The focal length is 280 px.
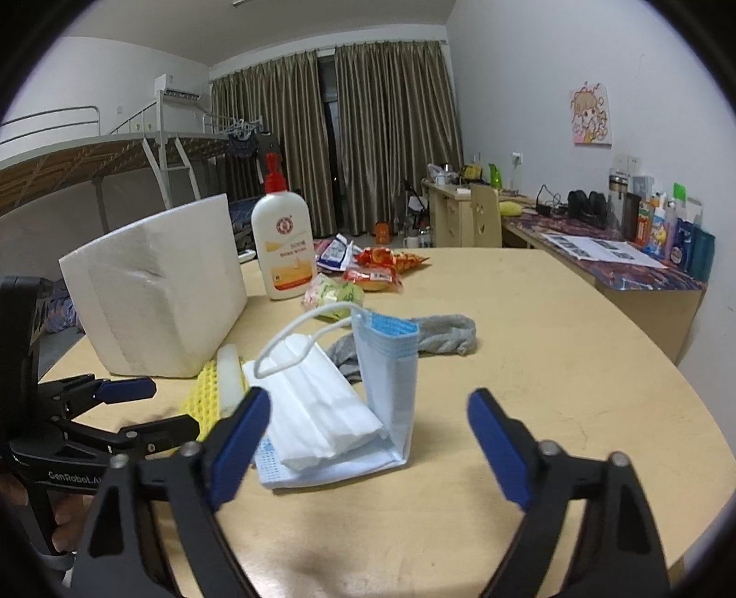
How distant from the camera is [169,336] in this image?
21.4cm

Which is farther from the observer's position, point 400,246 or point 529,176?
point 400,246

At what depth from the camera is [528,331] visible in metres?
0.269

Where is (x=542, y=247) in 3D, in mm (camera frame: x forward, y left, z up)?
(578, -422, 160)

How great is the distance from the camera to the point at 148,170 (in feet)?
6.723

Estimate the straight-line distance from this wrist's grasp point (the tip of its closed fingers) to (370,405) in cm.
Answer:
4.5

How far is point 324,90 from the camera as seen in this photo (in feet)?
9.302

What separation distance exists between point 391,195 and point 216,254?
3.370 metres

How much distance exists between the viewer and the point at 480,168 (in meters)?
2.367

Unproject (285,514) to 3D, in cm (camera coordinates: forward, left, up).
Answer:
(12.8, 4.8, -11.7)

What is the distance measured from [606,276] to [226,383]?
1.951 feet

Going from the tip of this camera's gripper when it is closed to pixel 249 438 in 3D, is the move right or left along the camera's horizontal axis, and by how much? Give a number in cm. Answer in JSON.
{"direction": "left", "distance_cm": 4.2}

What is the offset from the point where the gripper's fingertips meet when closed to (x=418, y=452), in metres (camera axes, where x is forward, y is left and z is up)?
(0.035, -0.031, -0.053)

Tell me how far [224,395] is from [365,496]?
0.128m

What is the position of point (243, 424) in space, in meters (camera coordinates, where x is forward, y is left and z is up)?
(0.083, 0.042, -0.037)

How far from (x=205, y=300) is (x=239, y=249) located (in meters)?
3.046

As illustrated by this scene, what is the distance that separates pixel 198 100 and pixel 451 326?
4.378 meters

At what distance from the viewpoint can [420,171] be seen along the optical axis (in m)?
3.165

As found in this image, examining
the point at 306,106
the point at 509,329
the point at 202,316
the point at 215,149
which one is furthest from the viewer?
the point at 306,106

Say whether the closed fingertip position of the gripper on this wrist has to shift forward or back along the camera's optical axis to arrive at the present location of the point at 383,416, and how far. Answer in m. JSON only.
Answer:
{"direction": "forward", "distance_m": 0.023}

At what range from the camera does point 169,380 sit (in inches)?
9.33

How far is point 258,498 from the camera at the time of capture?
5.39 inches

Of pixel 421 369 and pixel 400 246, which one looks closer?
pixel 421 369

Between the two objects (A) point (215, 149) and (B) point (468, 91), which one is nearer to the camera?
(B) point (468, 91)

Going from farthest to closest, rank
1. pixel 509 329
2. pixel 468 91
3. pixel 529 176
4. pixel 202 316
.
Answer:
1. pixel 468 91
2. pixel 529 176
3. pixel 509 329
4. pixel 202 316

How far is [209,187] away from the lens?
10.440ft

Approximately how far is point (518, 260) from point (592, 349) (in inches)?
10.74
